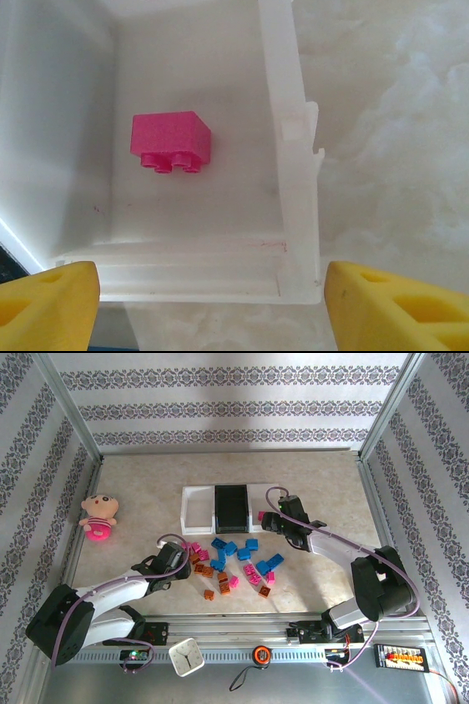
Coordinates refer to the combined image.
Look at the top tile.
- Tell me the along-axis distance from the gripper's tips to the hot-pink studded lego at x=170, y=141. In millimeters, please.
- 72 millimeters
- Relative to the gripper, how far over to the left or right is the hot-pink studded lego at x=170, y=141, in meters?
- 0.019 meters left
